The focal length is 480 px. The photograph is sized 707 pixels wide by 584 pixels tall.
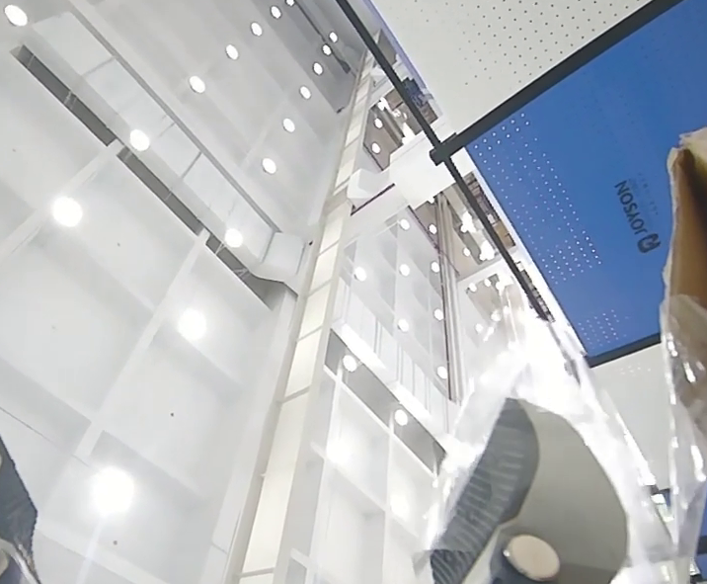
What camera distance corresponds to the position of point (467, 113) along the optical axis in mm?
2175

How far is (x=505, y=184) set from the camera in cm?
229.9

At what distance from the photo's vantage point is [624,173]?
2.23 m

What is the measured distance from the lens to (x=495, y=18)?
6.602ft

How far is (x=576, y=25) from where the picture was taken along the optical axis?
6.579 ft

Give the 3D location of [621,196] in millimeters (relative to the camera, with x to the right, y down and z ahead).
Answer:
(1085, -370, 2278)

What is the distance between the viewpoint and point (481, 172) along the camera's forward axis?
7.490 ft

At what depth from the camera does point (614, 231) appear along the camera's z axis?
2351 mm

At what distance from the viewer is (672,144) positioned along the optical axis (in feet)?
7.09

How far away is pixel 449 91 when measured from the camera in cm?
214.5
